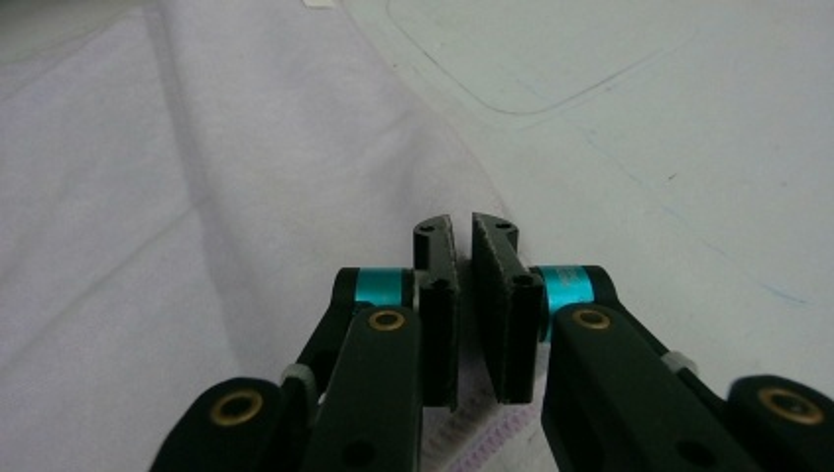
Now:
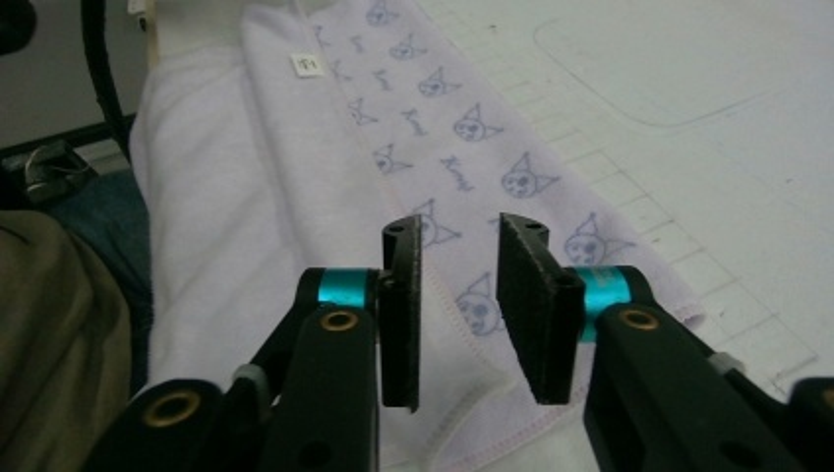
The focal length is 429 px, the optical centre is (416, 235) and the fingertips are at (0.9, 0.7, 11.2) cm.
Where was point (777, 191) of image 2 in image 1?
[656, 194]
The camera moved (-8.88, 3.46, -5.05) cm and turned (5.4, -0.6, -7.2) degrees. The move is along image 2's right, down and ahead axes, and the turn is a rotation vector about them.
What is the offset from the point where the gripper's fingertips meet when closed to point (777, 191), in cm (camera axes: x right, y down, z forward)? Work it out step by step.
Match in image 1: (656, 194)
Lens distortion: small
Corrected for the turn = (656, 194) rotated by (-5.4, 0.6, 7.2) degrees = (662, 265)
Parallax in x = 662 − 777 = -115 px
Pixels from centre = 662 − 416 = 246 px
Depth = (focal length × move right − pixels from centre × move ahead) ÷ parallax = (429 × (-8.88) − 246 × (-5.05)) ÷ (-115) = (-3809.52 − (-1242.3)) ÷ (-115) = -2567.22 ÷ (-115) = 22.3 cm
Right of the camera ≈ 19.0 cm
Down from the camera ≈ -2.3 cm
From the fingertips = (right, down, depth) − fingertips = (19.0, -2.3, 22.3) − (0.9, 0.7, 11.2) = (18.1, -3.0, 11.1) cm
Between the fingers? no
